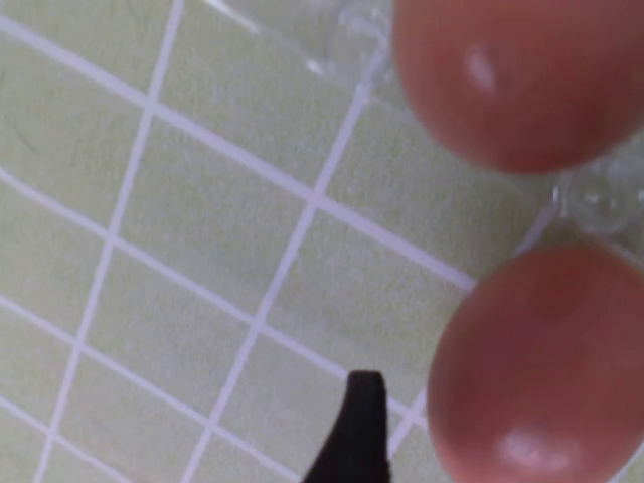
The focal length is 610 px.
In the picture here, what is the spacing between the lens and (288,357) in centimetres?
17.1

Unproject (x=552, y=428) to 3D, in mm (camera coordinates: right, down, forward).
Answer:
(41, 31, 109)

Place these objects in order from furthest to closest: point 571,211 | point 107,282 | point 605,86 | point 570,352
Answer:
point 107,282 > point 571,211 > point 570,352 > point 605,86

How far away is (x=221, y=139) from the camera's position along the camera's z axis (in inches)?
6.05

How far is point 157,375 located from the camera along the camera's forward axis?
0.614 feet

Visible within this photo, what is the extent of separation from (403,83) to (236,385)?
111mm

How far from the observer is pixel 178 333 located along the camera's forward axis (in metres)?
0.179

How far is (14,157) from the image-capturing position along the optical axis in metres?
0.174

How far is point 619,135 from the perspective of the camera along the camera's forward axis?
89 millimetres

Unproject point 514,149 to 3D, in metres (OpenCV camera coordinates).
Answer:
(0.029, -0.015, 0.090)

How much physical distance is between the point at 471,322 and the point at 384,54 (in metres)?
0.061

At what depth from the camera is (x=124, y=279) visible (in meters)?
0.178

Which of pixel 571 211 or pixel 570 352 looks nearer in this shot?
pixel 570 352

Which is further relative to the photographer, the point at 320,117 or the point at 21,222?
the point at 21,222

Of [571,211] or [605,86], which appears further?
[571,211]

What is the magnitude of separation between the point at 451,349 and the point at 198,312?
0.262 feet

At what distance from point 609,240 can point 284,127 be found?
0.078 meters

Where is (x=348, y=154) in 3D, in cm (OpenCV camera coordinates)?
(0.7, -2.4, 14.5)

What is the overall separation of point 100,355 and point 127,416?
0.072 feet

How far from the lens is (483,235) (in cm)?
14.2

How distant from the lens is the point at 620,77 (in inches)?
3.22

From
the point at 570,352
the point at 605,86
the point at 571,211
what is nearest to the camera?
the point at 605,86

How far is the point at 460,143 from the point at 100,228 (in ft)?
0.381
